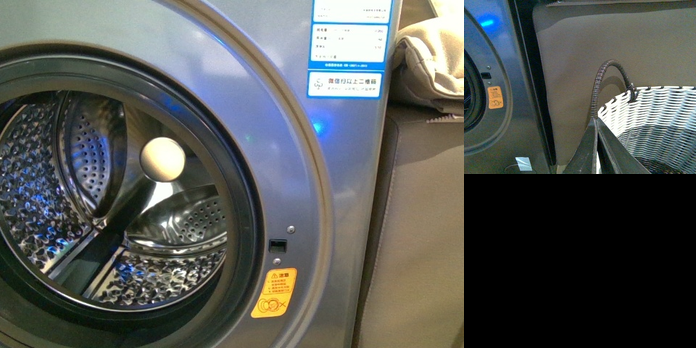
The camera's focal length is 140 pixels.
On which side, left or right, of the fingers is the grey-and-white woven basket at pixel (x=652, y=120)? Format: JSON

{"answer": "right"}

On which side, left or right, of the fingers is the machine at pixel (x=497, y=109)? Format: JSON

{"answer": "left"}

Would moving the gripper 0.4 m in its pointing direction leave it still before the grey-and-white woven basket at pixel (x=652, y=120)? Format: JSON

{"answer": false}

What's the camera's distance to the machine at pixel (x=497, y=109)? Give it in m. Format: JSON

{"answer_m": 0.336}

